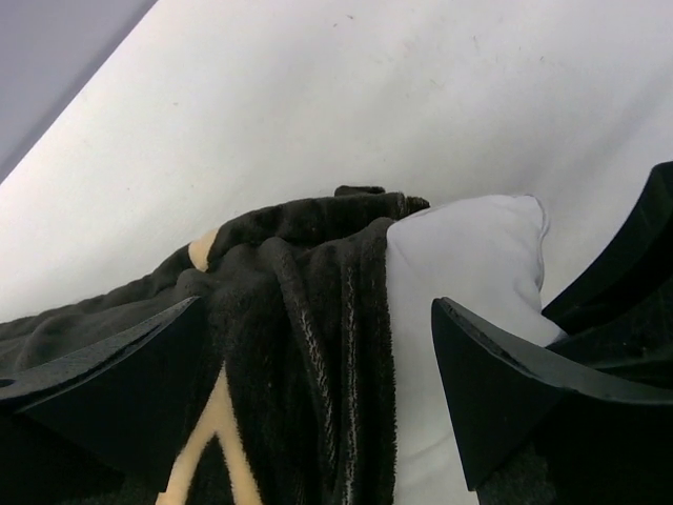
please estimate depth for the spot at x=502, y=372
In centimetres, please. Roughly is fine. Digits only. 9
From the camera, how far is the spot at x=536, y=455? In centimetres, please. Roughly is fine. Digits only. 7
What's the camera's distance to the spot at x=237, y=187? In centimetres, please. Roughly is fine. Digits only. 40
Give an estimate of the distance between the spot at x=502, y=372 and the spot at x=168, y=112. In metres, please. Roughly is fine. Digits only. 0.42
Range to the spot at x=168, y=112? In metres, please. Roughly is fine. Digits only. 0.42
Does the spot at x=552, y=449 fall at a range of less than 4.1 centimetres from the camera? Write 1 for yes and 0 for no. 0
